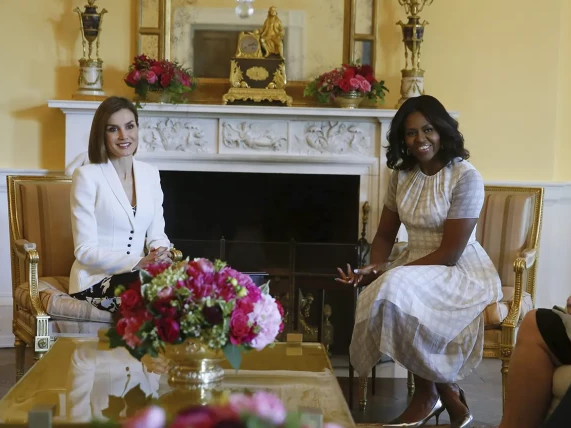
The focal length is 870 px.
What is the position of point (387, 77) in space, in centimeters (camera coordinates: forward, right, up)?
(510, 60, 80)

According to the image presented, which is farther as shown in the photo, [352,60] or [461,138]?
[352,60]

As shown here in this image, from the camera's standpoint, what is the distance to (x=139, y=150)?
491 centimetres

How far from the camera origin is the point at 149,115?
4888mm

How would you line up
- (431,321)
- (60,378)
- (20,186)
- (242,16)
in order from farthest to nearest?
(242,16), (20,186), (431,321), (60,378)

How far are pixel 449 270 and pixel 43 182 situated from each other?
2.03m

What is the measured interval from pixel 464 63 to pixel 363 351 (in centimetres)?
227

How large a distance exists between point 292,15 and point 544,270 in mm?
2127

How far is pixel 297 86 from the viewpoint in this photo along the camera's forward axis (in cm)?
502

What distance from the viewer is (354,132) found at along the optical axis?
16.3 feet

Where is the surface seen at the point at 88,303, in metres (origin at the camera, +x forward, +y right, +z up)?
(3.60, -0.82, -0.37)

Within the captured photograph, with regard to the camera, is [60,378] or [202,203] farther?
[202,203]

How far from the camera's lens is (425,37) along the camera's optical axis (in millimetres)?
5085

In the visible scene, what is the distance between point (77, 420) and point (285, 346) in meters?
1.04

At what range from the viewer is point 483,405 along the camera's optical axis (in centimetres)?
409

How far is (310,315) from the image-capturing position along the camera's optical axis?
4841 mm

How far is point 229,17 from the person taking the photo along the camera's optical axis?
499 centimetres

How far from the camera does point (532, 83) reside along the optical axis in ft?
16.7

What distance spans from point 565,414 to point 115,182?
2.18 metres

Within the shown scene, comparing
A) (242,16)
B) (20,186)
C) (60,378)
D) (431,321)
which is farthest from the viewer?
(242,16)

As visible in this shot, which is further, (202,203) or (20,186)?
(202,203)

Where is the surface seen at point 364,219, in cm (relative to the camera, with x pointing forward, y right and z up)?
(498, 45, -3)

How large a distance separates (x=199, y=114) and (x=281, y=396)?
276 centimetres
